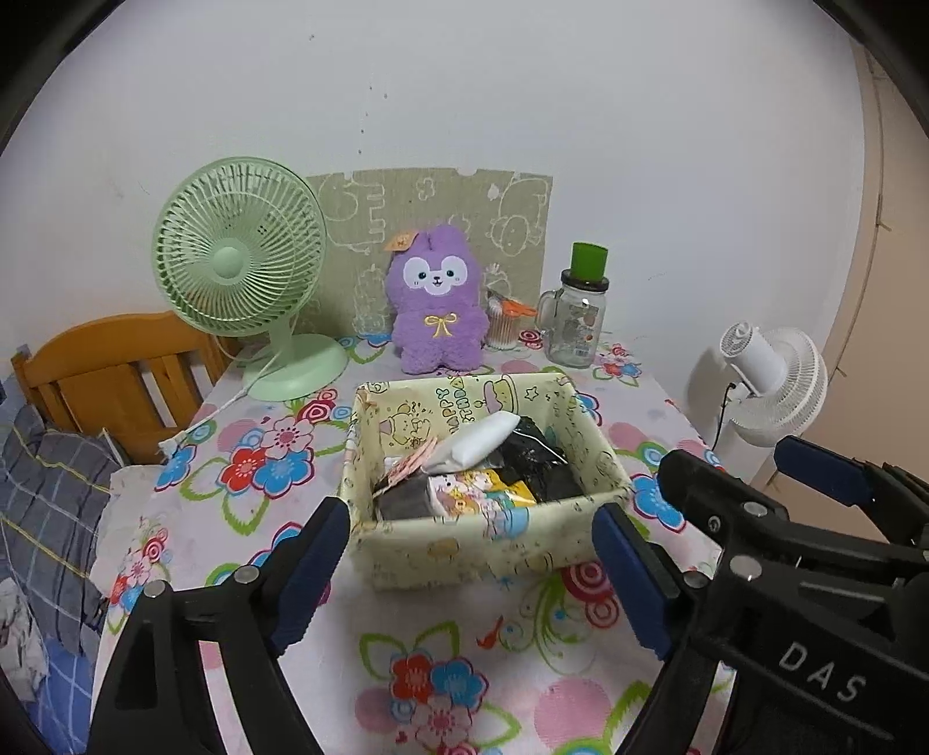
If something struck the green desk fan on its right as seen in the photo, would the green desk fan move toward the middle or the edge of the frame?
the edge
If the robot grabbed the green lid when it meant to grab the purple plush toy, did it err to the right or left?
right
Splitting the image with a vertical line between the green lid and the purple plush toy, is the green lid in the left or right part?
right
If the robot shifts sideways to the camera's left, does it go away from or toward the green desk fan?
toward
If the camera faces along -z, as in OpenGL, which would have the larger z coordinate, the purple plush toy or the green desk fan?
the green desk fan
